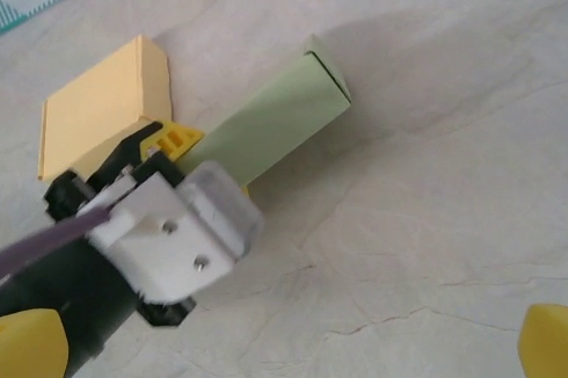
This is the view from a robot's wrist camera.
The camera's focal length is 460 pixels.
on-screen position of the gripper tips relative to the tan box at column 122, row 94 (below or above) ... Below.
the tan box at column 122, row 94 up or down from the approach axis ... Down.
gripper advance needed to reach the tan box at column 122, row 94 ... 0.351m.
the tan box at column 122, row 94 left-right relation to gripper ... Left.
